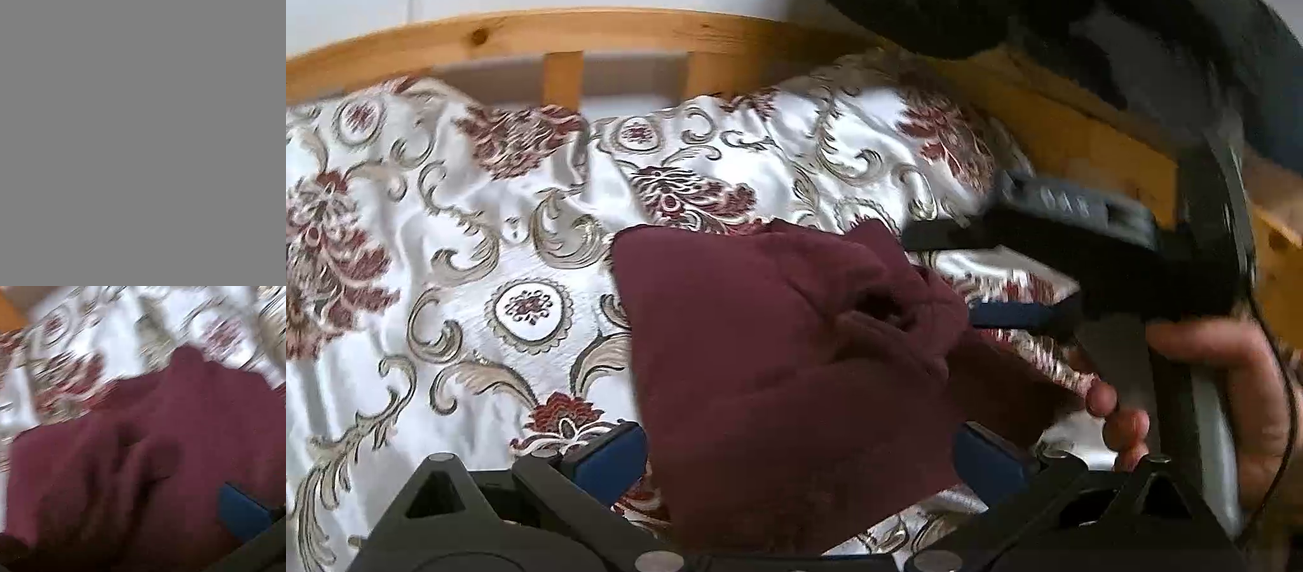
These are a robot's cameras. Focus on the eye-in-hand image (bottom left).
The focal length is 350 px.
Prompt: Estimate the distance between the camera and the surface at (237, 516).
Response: about 11.2 cm

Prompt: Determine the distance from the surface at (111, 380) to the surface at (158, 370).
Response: about 4.8 cm

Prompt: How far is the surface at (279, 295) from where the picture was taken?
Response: about 23.4 cm

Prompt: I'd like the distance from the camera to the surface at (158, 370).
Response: about 30.0 cm

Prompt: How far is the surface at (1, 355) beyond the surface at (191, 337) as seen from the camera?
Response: about 21.1 cm

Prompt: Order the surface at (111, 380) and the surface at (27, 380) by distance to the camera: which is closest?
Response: the surface at (111, 380)

